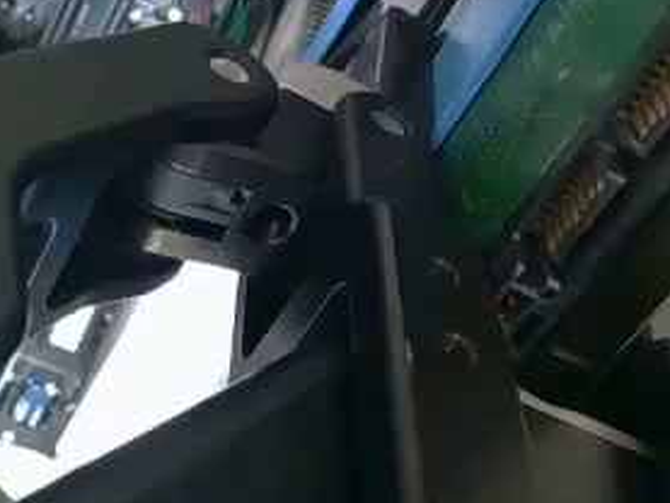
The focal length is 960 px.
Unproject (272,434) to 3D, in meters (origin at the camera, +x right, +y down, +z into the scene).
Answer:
(-0.005, 0.014, 0.077)

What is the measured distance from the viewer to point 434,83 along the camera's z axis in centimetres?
13.7

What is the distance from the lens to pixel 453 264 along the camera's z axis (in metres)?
0.094

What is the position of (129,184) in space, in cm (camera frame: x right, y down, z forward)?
(-2.1, -0.7, 10.3)

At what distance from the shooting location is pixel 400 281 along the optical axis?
8.8 centimetres

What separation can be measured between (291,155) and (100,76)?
23mm

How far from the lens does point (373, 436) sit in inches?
3.04

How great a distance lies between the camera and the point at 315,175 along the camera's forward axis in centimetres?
10.8

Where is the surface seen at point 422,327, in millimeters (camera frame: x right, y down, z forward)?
(8, 7, 84)

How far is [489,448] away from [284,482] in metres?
0.016

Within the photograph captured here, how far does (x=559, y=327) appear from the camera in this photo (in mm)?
109

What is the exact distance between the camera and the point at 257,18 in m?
0.417

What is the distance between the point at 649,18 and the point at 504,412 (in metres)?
0.045

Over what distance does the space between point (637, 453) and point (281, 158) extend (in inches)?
1.91

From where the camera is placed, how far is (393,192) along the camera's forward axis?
9.9cm

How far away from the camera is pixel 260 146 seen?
0.348 feet

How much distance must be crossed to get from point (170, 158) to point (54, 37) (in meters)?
0.392

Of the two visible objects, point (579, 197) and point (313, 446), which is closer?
point (313, 446)

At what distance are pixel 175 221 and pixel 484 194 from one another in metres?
0.037
